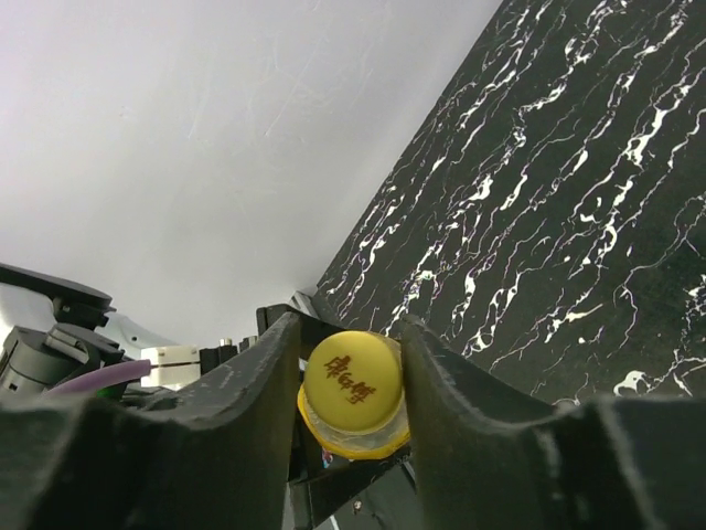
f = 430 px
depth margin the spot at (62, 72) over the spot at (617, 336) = 20.6 cm
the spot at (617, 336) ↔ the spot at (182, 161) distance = 64.7 cm
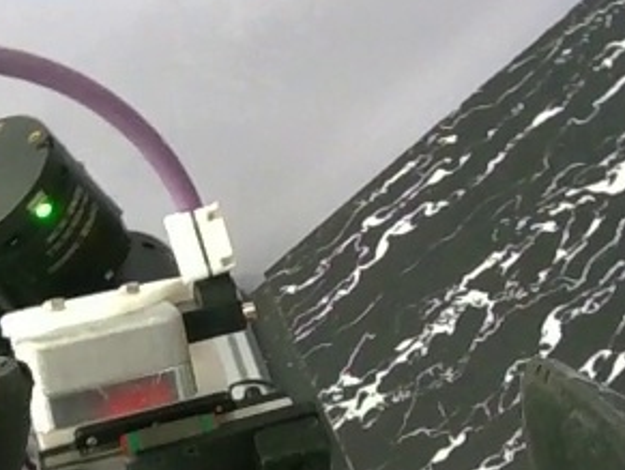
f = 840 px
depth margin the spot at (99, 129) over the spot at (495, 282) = 16.9 cm
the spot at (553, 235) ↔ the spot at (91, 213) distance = 44.4 cm
